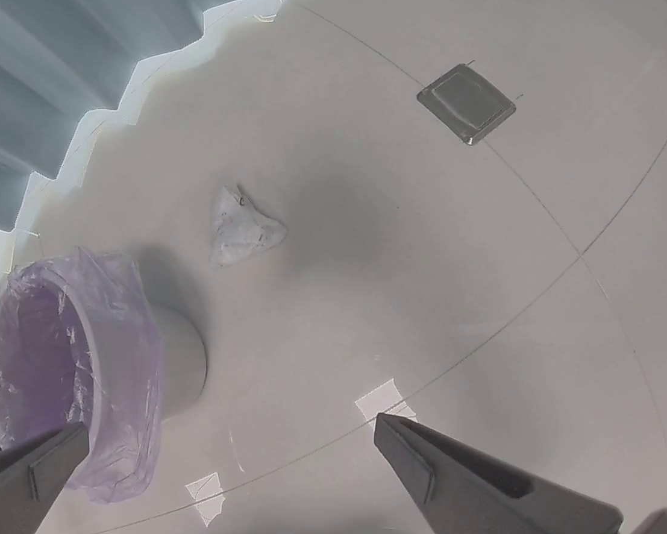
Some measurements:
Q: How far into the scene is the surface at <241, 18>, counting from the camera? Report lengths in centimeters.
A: approx. 55.5cm
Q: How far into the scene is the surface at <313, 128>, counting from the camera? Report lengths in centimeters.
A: approx. 48.3cm
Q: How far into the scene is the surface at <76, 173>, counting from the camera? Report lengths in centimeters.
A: approx. 53.6cm
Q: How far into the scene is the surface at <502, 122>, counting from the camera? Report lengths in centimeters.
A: approx. 45.2cm
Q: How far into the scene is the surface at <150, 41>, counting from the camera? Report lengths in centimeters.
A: approx. 48.5cm
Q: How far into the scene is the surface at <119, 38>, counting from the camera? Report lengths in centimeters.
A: approx. 45.2cm
